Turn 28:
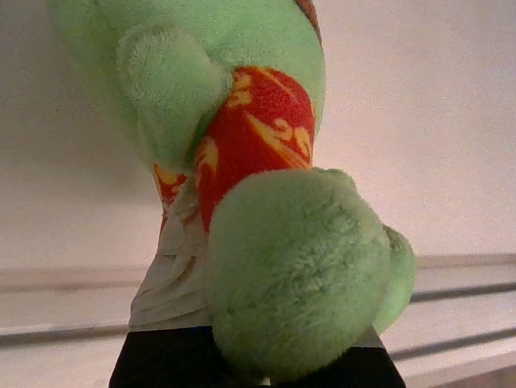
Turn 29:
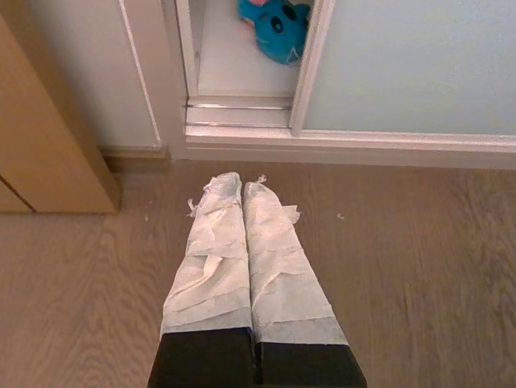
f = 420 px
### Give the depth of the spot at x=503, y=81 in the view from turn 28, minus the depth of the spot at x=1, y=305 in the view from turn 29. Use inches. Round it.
-9

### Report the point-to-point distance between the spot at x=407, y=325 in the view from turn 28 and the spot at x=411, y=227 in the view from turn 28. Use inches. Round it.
3

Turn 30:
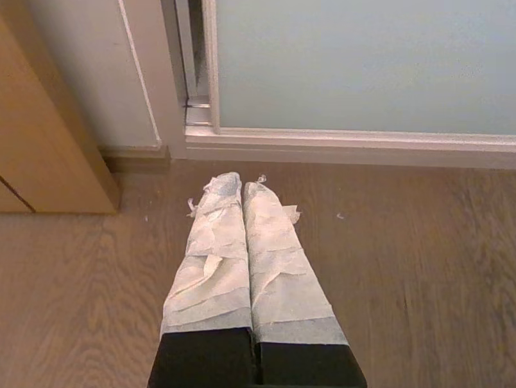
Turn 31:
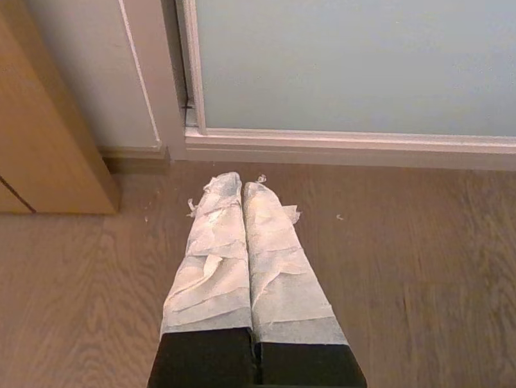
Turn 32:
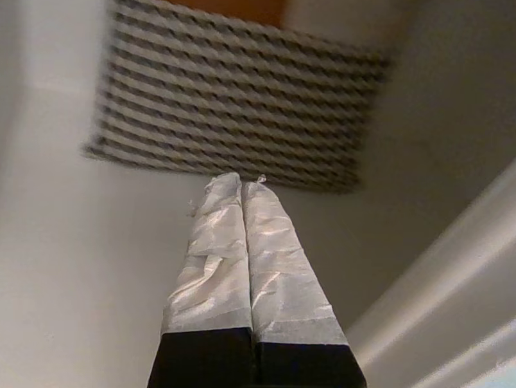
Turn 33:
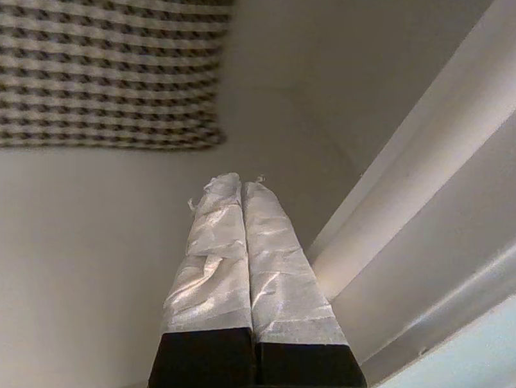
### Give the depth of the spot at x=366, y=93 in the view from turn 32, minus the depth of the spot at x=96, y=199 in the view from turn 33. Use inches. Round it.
8

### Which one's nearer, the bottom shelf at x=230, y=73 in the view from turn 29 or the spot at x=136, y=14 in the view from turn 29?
spot at x=136, y=14 in the view from turn 29

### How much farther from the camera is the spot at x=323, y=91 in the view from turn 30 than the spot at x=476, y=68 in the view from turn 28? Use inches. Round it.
10

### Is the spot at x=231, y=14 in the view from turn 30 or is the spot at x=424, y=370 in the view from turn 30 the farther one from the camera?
spot at x=424, y=370 in the view from turn 30

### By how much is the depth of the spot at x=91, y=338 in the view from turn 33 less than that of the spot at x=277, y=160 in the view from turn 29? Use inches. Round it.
18

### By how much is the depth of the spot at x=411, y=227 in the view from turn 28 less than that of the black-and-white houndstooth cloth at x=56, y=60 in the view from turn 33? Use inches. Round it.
7

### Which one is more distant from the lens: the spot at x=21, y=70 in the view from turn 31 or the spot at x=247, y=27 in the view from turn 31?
spot at x=247, y=27 in the view from turn 31

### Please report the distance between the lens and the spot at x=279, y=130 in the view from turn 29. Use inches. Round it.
32

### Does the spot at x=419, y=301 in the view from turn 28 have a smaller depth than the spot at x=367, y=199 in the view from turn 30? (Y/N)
Y

